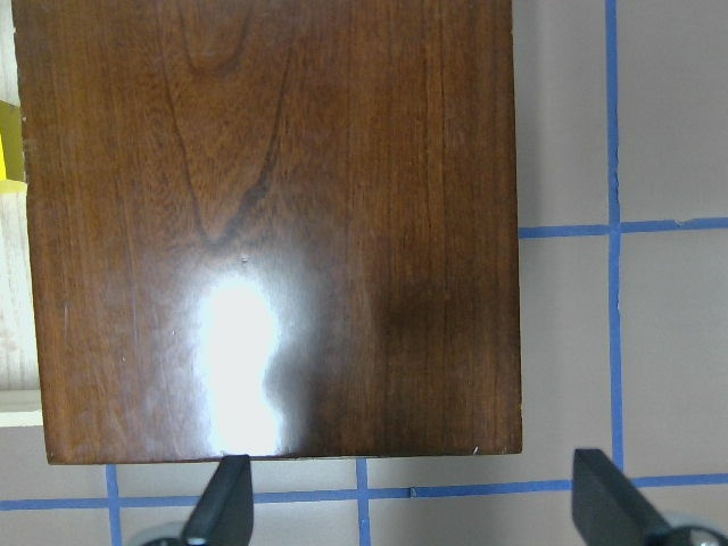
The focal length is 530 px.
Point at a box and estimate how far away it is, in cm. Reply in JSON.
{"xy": [273, 228], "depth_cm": 28.1}
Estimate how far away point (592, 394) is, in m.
0.498
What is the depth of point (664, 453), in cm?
50.0
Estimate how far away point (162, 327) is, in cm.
28.6
